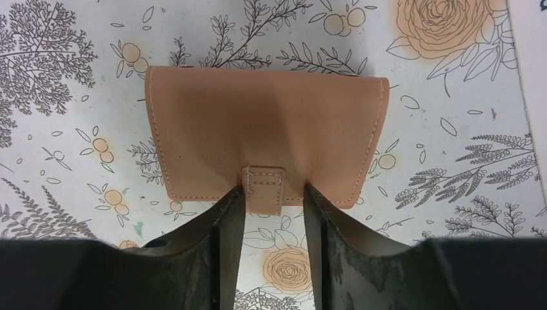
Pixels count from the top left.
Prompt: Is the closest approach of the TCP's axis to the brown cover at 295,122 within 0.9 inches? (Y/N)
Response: N

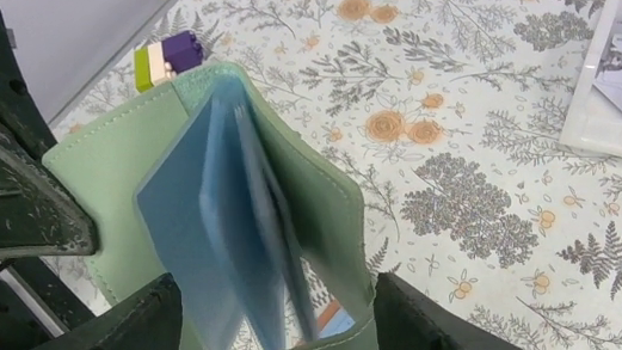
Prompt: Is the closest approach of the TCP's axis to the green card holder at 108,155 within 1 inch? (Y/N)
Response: N

